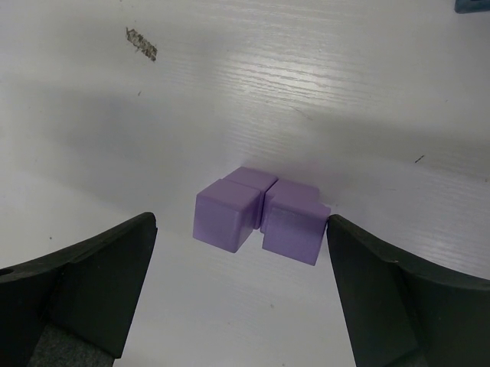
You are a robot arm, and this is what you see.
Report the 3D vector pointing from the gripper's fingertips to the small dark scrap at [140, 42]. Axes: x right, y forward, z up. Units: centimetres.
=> (-7.6, 7.0, 12.1)
